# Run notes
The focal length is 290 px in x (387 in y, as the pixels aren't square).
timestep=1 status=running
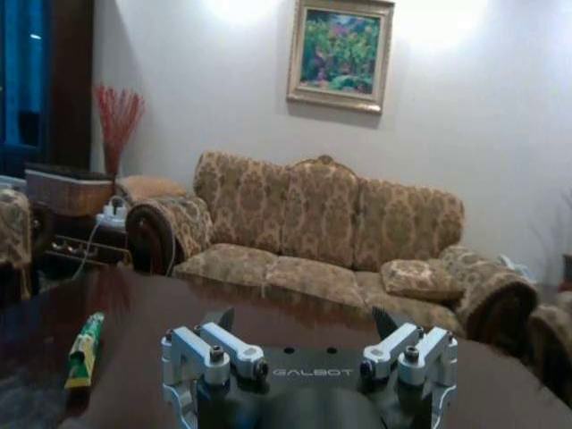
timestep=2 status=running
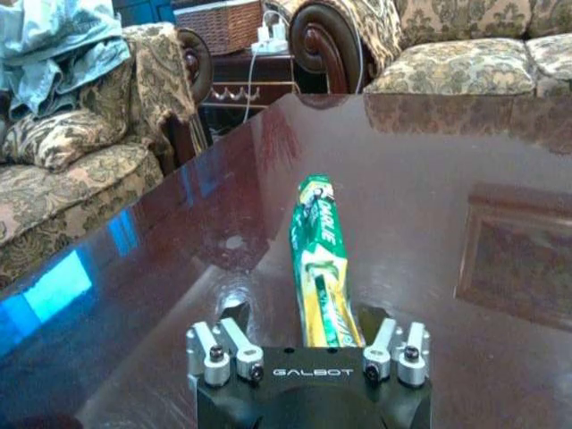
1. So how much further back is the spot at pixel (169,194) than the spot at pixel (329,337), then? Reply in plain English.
The additional distance from the camera to the spot at pixel (169,194), beyond the spot at pixel (329,337), is 0.29 m.
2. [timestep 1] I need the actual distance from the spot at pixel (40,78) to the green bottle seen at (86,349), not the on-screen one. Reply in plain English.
The spot at pixel (40,78) and the green bottle seen at (86,349) are 2.44 m apart.
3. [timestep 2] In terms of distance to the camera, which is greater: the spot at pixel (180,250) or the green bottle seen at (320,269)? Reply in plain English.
Between the green bottle seen at (320,269) and the spot at pixel (180,250), the one that lies farther from the camera is the spot at pixel (180,250).
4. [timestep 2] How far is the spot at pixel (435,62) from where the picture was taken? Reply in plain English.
The depth at the spot at pixel (435,62) is 1.05 m.
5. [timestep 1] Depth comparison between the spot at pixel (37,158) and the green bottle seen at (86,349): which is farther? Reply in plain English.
Checking the spot at pixel (37,158) against the green bottle seen at (86,349), the farther from the camera turns out to be the spot at pixel (37,158).
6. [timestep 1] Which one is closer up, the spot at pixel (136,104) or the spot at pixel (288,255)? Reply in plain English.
From the camera's viewpoint, the closer of the spot at pixel (136,104) and the spot at pixel (288,255) is the spot at pixel (288,255).
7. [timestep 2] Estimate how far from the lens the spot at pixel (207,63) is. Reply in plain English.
The distance between the lens and the spot at pixel (207,63) is 1.09 m.
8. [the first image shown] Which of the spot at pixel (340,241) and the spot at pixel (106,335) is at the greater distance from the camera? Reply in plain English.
Between the spot at pixel (340,241) and the spot at pixel (106,335), the one lying at greater depth is the spot at pixel (340,241).
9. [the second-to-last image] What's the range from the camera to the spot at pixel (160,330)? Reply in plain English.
The distance from the camera to the spot at pixel (160,330) is 0.90 m.
